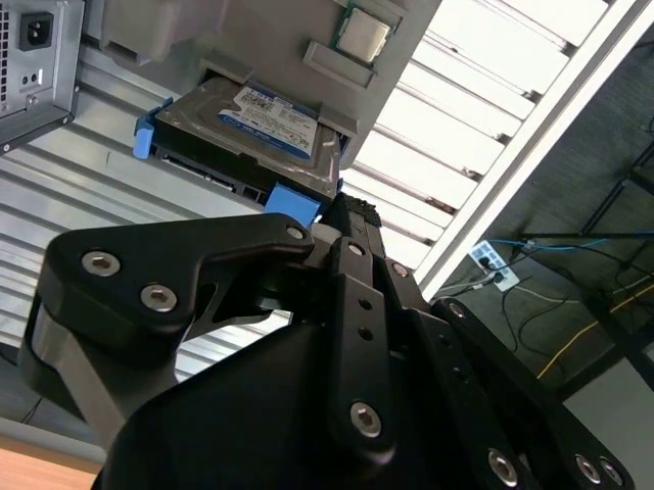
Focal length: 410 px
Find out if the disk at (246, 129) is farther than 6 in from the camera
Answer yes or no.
Yes
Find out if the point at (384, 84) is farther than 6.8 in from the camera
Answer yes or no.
Yes
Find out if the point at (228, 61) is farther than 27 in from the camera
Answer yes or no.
No
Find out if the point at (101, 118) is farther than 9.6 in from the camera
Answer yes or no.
Yes
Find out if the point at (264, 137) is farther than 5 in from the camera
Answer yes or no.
Yes
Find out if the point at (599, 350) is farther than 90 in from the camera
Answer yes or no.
No
